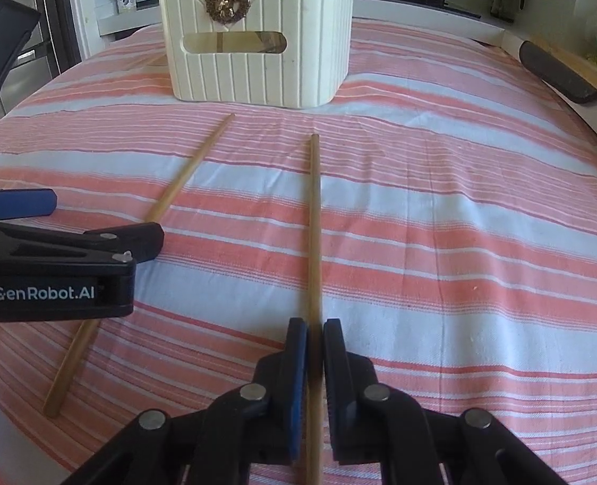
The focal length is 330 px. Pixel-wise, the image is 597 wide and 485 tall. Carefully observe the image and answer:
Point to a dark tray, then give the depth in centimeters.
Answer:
(560, 74), 32.2 centimeters

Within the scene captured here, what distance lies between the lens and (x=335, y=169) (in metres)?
0.199

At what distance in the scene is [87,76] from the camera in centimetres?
37.8

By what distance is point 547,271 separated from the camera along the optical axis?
14.3cm

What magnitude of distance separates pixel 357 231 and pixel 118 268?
113mm

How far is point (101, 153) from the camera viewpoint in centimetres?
22.1

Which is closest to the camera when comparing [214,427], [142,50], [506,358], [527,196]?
[214,427]

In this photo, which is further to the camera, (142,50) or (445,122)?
(142,50)

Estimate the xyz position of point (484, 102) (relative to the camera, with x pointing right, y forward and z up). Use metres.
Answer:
(0.197, 0.285, 0.150)

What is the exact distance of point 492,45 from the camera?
1.757ft

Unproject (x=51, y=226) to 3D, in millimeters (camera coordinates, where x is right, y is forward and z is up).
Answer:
(-163, 169, 10)

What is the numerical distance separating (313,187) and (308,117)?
0.295ft

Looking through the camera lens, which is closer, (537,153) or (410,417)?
(410,417)

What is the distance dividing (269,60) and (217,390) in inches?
9.12

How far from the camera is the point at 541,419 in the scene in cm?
9.2

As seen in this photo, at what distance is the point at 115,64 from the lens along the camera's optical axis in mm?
399

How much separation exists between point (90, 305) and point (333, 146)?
179 mm

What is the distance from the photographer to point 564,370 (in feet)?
0.344

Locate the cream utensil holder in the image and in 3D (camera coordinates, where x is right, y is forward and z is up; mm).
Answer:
(260, 39), at (-32, 223, 161)
